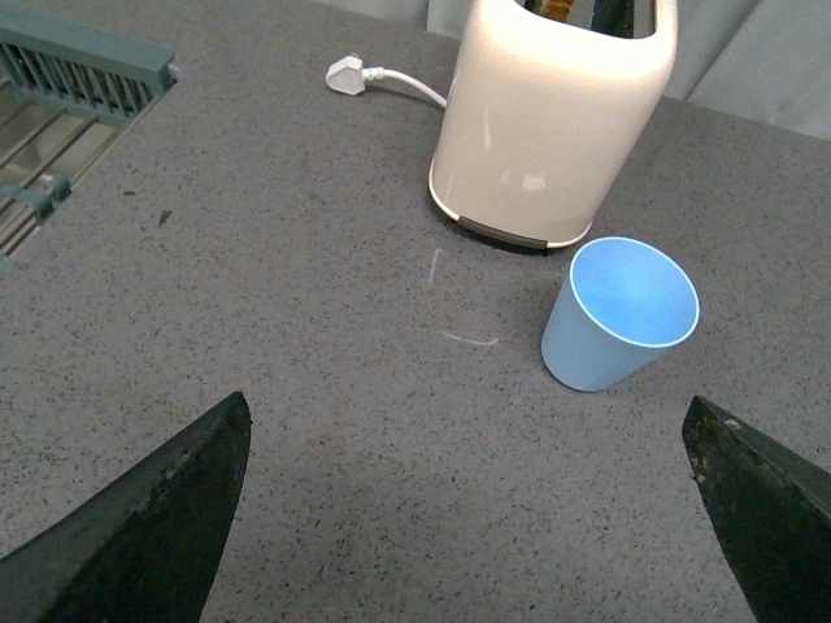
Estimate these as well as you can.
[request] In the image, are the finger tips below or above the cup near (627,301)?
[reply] below
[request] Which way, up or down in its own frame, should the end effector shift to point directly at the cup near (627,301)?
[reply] down
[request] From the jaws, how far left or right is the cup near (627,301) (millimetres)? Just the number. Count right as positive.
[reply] 132
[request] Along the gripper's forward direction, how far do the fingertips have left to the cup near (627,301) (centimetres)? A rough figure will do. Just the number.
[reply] 22
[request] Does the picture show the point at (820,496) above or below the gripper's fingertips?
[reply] below
